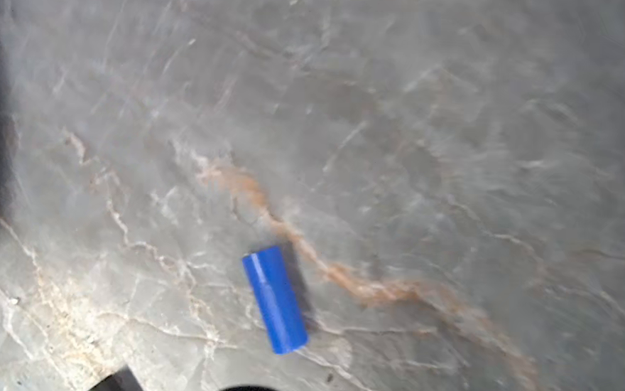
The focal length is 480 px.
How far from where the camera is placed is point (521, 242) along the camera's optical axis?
176 millimetres

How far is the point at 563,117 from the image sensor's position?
0.182 meters

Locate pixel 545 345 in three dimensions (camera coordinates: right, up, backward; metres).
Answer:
(0.078, -0.049, -0.172)

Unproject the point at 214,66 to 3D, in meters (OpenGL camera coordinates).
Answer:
(-0.038, 0.044, -0.181)

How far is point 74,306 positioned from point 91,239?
0.025 metres

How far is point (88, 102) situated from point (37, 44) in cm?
3.0

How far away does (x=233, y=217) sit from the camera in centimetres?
17.4

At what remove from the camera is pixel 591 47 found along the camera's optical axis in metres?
0.185

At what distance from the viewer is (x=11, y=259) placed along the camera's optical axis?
0.170 metres

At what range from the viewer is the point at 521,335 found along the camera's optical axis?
0.564 feet

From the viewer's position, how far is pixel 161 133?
6.99 inches

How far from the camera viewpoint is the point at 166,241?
173mm

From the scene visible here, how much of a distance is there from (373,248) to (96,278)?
0.104 meters

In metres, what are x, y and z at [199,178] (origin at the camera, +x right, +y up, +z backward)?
(-0.043, 0.006, -0.176)

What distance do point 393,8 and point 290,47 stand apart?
38mm

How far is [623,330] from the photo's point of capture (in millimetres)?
173

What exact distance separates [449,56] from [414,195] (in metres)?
0.047

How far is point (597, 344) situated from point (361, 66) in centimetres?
12.0
